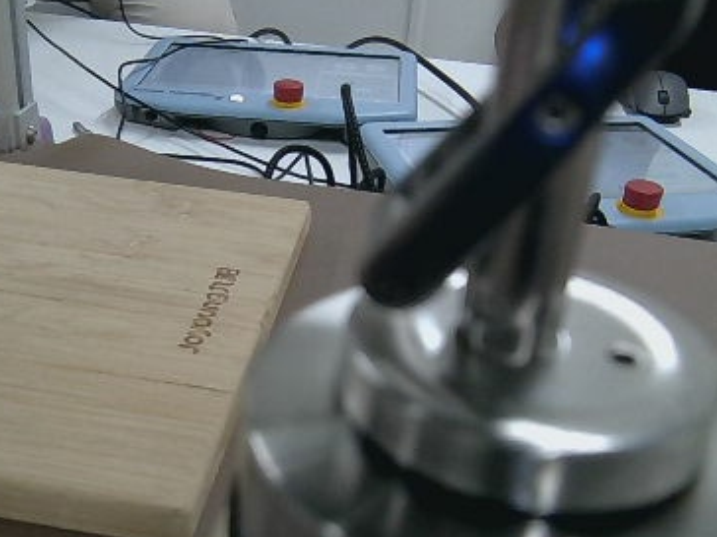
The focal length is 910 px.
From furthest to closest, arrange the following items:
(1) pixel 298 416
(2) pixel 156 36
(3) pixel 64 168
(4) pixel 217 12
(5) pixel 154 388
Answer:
(4) pixel 217 12 → (2) pixel 156 36 → (3) pixel 64 168 → (5) pixel 154 388 → (1) pixel 298 416

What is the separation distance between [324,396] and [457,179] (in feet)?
0.163

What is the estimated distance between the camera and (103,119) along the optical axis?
898mm

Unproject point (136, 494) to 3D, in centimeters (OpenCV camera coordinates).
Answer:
(-6.9, 7.0, 27.6)

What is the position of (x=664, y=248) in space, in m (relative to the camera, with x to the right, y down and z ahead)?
(0.164, -0.010, 0.506)

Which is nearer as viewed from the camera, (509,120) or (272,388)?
(509,120)

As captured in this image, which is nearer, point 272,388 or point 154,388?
point 272,388

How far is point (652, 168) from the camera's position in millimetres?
825

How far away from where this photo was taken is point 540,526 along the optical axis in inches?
5.88

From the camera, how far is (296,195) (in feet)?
1.708

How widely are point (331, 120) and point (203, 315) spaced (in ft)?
1.734

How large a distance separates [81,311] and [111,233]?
0.072 metres

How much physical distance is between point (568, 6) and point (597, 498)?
0.249 ft

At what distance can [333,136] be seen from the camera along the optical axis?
0.884 m

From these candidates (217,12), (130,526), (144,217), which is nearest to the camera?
(130,526)

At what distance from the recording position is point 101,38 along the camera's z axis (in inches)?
45.37

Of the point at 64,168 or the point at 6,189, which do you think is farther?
the point at 64,168

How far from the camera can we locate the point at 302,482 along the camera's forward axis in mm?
153

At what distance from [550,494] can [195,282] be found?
26.8cm

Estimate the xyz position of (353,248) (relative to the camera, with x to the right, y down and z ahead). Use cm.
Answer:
(-0.3, -1.0, 47.2)

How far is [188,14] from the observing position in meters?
1.321

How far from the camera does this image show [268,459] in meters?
0.157

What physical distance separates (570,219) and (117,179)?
0.367 meters
